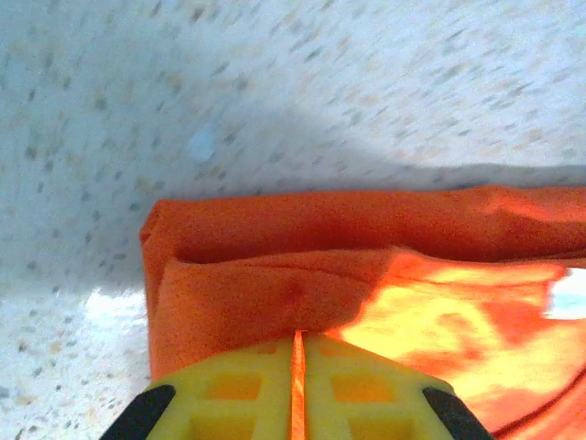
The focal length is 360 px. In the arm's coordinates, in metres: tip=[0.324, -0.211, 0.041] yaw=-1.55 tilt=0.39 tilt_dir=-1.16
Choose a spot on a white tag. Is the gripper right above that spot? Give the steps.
White tag: pixel (569, 291)
Where the gripper would land: (267, 296)
Offset right in the picture ≈ 0.090 m
Offset up in the picture ≈ 0.004 m
Picture right, in the arm's axes = (cos(yaw), sin(yaw)) = (cos(-1.55), sin(-1.55)) = (0.021, -1.000)
Picture up, in the arm's axes = (-sin(yaw), cos(yaw)) = (1.000, 0.021)
Move = offset right · picture right + offset up · picture up = 0.090 · (0.021, -1.000) + 0.004 · (1.000, 0.021) = (0.006, -0.090) m
New position = tip + move = (0.324, -0.211) + (0.006, -0.090) = (0.330, -0.301) m
Distance to move = √(0.006² + (-0.090)²) = 0.090 m
Lined up (within 0.02 m)? 0.090 ≥ 0.02, so no
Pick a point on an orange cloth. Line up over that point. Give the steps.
Orange cloth: pixel (432, 280)
Where the gripper would land: (267, 296)
Offset right in the picture ≈ 0.042 m
Offset up in the picture ≈ 0.012 m
Picture right, in the arm's axes = (cos(yaw), sin(yaw)) = (cos(-1.55), sin(-1.55)) = (0.021, -1.000)
Picture up, in the arm's axes = (-sin(yaw), cos(yaw)) = (1.000, 0.021)
Move = offset right · picture right + offset up · picture up = 0.042 · (0.021, -1.000) + 0.012 · (1.000, 0.021) = (0.013, -0.042) m
New position = tip + move = (0.324, -0.211) + (0.013, -0.042) = (0.337, -0.253) m
Distance to move = √(0.013² + (-0.042)²) = 0.044 m
Already lined up (within 0.02 m)? 0.044 ≥ 0.02, so no
